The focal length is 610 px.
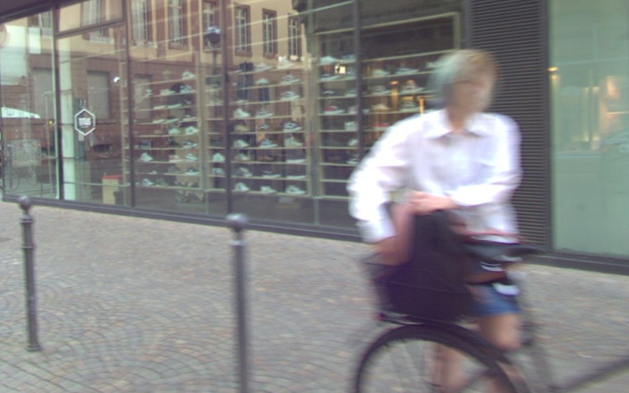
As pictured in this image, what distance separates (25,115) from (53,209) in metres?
15.6

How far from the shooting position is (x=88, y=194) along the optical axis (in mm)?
11358

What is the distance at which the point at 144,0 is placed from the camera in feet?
31.0

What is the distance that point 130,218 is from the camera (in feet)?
31.3

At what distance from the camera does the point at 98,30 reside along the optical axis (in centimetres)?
965

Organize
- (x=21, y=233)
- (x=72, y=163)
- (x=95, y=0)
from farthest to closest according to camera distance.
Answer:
1. (x=72, y=163)
2. (x=95, y=0)
3. (x=21, y=233)

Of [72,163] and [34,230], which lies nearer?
[34,230]

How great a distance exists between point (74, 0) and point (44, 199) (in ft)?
12.6

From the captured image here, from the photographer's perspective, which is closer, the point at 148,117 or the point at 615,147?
the point at 615,147

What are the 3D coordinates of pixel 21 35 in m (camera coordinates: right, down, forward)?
(-12.08, -6.43, 23.29)

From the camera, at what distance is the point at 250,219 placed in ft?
27.1

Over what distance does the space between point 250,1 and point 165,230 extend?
3.64 m

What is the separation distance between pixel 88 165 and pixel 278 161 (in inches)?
196

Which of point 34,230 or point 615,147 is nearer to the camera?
point 615,147

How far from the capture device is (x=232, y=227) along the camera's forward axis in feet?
27.5

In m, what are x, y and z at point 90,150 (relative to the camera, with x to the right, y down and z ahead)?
(-4.06, -0.77, 10.61)

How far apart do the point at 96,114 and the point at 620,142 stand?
9046 millimetres

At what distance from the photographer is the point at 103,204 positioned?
10.2 m

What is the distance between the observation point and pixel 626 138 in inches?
243

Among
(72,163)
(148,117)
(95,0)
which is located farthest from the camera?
(72,163)

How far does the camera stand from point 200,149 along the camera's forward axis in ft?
29.1

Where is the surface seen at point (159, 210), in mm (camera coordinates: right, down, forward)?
(-2446, 223, 9469)

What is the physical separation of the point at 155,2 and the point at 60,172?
3649 mm
